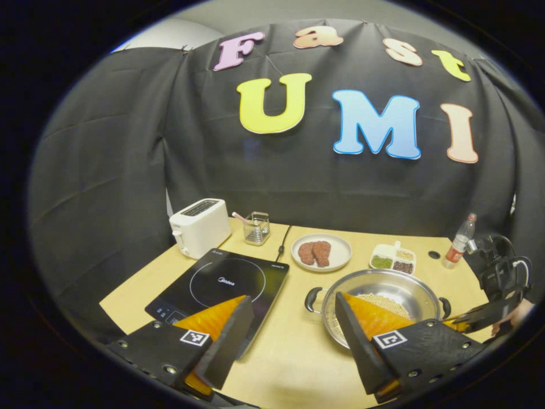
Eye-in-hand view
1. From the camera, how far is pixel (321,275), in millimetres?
516 millimetres
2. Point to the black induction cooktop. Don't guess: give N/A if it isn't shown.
(217,281)
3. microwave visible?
no
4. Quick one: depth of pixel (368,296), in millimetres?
379 millimetres
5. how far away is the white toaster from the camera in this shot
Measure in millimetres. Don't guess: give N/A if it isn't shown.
607 millimetres
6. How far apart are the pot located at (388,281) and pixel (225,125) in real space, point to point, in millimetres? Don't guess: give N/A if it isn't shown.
996 millimetres
